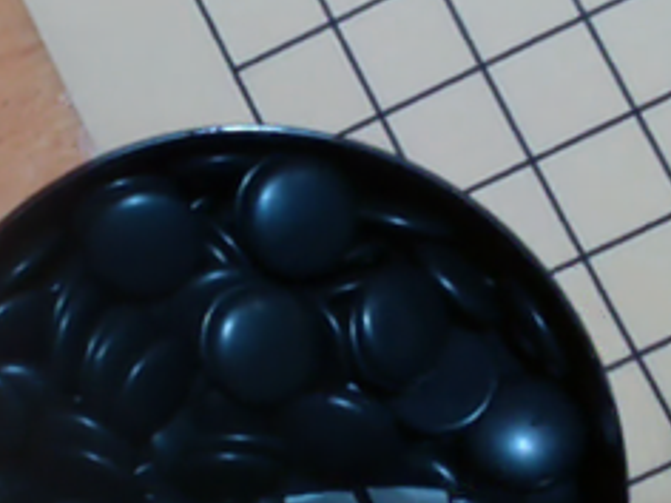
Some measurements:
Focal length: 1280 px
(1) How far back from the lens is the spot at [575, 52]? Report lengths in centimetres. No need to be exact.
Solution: 28 centimetres
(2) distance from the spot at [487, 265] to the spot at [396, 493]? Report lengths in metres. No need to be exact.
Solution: 0.04 metres
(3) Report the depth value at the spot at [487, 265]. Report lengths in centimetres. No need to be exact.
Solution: 23 centimetres
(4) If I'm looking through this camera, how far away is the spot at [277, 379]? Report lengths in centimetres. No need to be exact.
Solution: 23 centimetres
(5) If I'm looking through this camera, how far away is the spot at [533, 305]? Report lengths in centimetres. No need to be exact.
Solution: 23 centimetres
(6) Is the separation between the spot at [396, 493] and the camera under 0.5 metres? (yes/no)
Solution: yes
